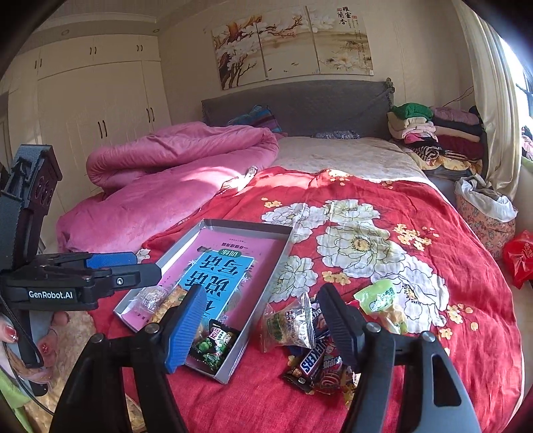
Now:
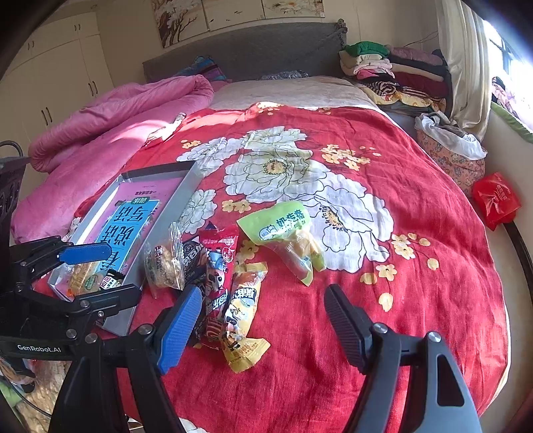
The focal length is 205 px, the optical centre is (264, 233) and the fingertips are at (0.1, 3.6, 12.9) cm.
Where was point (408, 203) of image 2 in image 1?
[460, 280]
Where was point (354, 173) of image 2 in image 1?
[422, 254]
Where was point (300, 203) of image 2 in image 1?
[390, 281]
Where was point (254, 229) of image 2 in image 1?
[365, 303]
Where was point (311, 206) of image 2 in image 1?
[397, 284]
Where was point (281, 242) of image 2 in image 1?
[382, 312]
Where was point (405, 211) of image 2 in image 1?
[458, 286]
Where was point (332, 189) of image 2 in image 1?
[410, 270]
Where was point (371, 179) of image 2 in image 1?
[435, 260]
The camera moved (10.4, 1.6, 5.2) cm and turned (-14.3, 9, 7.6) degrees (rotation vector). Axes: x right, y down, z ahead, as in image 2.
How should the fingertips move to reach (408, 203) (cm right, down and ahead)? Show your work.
Same point in image 1: (460, 280)
Lens distortion: too large to triangulate
Depth ≈ 21.7 cm
Right of the camera ≈ 18.9 cm
Down from the camera ≈ -3.9 cm
From the fingertips = (right, down, depth) - fingertips = (18.9, -3.9, 21.7) - (0.1, 3.6, 12.9) = (18.8, -7.5, 8.8) cm
Would closing now pinch that exact spot? no
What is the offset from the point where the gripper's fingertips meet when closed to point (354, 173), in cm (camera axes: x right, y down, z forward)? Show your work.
Same point in image 1: (422, 254)
Lens distortion: too large to triangulate
Depth ≈ 27.8 cm
Right of the camera ≈ 13.6 cm
Down from the camera ≈ -9.1 cm
From the fingertips = (right, down, depth) - fingertips = (13.6, -9.1, 27.8) - (0.1, 3.6, 12.9) = (13.5, -12.7, 14.9) cm
Would closing now pinch that exact spot? no
